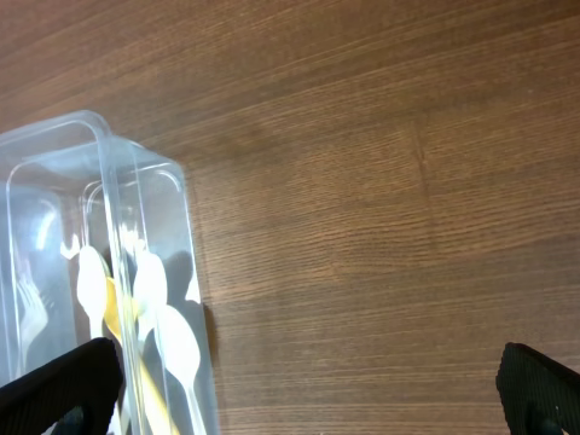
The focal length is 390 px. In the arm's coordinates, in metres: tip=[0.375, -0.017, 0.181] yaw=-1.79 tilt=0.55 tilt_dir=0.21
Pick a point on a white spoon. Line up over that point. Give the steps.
White spoon: pixel (149, 289)
Where the gripper would land: (376, 281)
Gap right in the picture ≈ -0.189 m
Gap up in the picture ≈ -0.012 m
Picture right, in the arm's axes = (cos(yaw), sin(yaw)) = (cos(-1.79), sin(-1.79)) = (-0.217, -0.976)
Picture up, in the arm's axes = (-sin(yaw), cos(yaw)) = (0.976, -0.217)
Move = gap right · picture right + gap up · picture up = -0.189 · (-0.217, -0.976) + (-0.012) · (0.976, -0.217) = (0.029, 0.187) m
Target = tip + move = (0.375, -0.017) + (0.029, 0.187) = (0.404, 0.170) m
Length of the move = √(0.029² + 0.187²) = 0.189 m
Lined up to begin with (within 0.02 m)? 0.189 ≥ 0.02, so no
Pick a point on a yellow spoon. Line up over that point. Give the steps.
Yellow spoon: pixel (157, 412)
Where the gripper would land: (376, 281)
Gap right in the picture ≈ -0.174 m
Gap up in the picture ≈ -0.110 m
Picture right, in the arm's axes = (cos(yaw), sin(yaw)) = (cos(-1.79), sin(-1.79)) = (-0.217, -0.976)
Picture up, in the arm's axes = (-sin(yaw), cos(yaw)) = (0.976, -0.217)
Move = gap right · picture right + gap up · picture up = -0.174 · (-0.217, -0.976) + (-0.110) · (0.976, -0.217) = (-0.070, 0.194) m
Target = tip + move = (0.375, -0.017) + (-0.070, 0.194) = (0.305, 0.177) m
Length of the move = √((-0.070)² + 0.194²) = 0.206 m
Lined up to begin with (within 0.02 m)? 0.206 ≥ 0.02, so no
